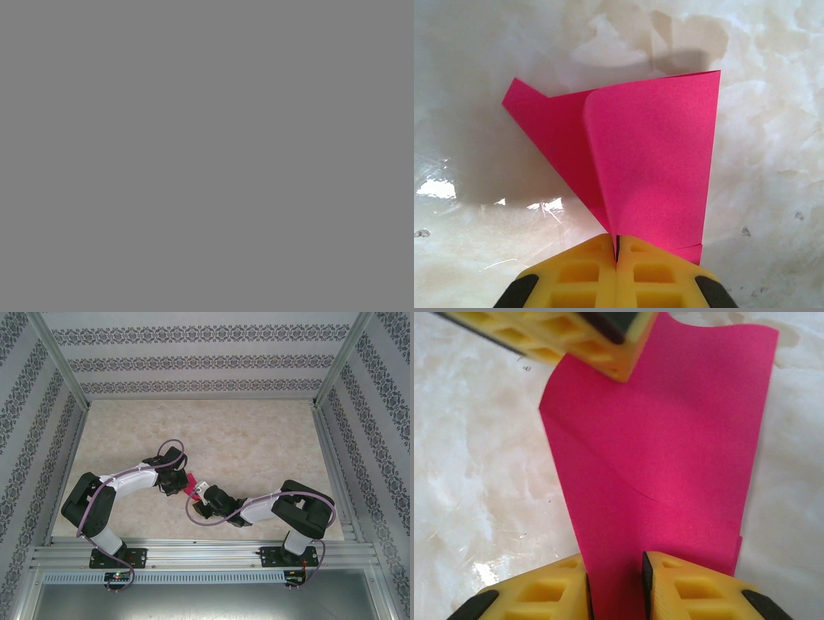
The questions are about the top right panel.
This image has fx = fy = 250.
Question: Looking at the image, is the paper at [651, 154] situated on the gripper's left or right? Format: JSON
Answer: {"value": "right"}

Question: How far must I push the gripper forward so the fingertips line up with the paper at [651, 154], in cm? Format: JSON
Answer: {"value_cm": 3.1}

